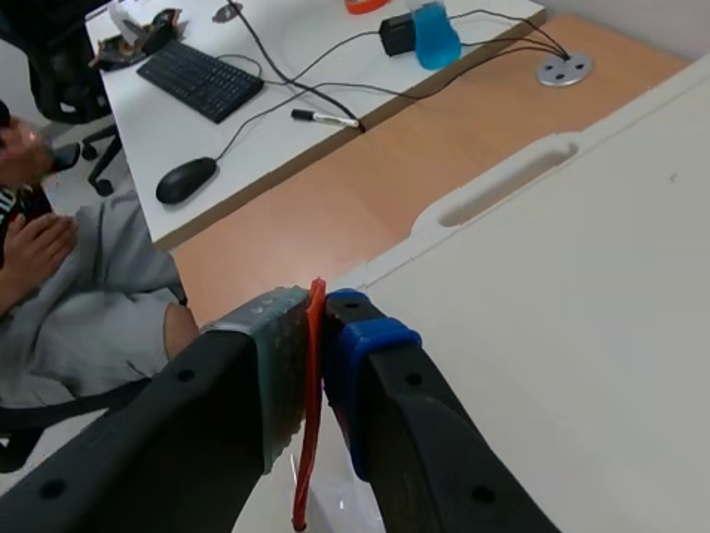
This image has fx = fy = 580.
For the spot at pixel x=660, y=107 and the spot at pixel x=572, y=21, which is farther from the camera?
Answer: The spot at pixel x=572, y=21
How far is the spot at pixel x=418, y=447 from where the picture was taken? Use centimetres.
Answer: 7.2 centimeters
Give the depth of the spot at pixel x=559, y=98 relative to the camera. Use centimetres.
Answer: 76.0 centimeters
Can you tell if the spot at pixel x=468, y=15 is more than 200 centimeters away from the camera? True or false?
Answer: False
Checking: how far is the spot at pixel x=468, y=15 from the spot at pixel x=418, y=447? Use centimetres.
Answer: 99.4 centimeters
